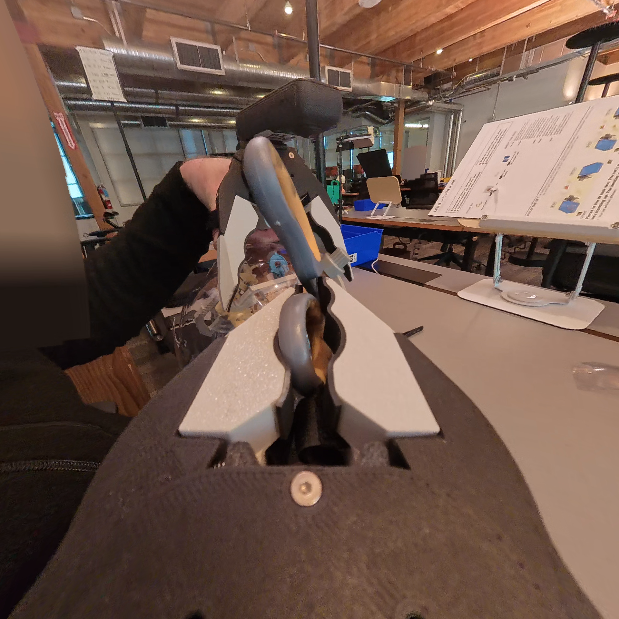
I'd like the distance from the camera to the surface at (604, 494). It's 0.237 meters away.
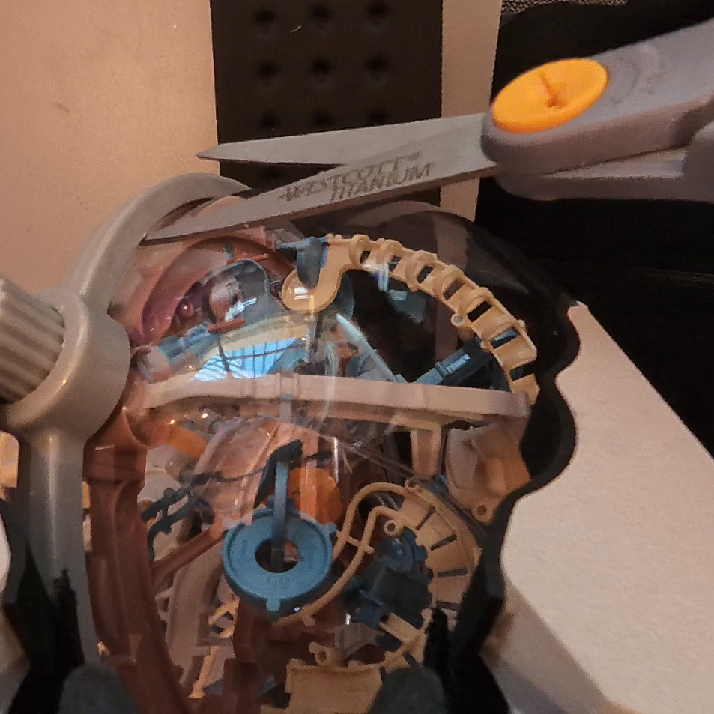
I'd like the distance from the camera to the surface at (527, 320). It's 0.133 meters away.
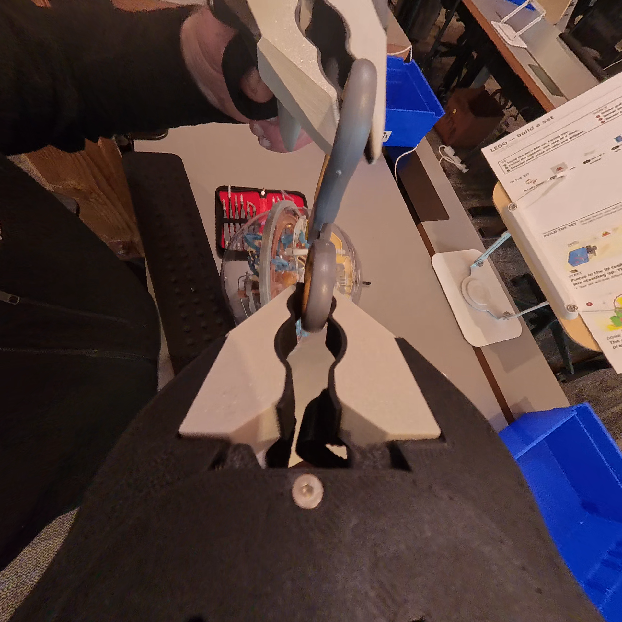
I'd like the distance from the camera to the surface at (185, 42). It's 0.207 meters away.
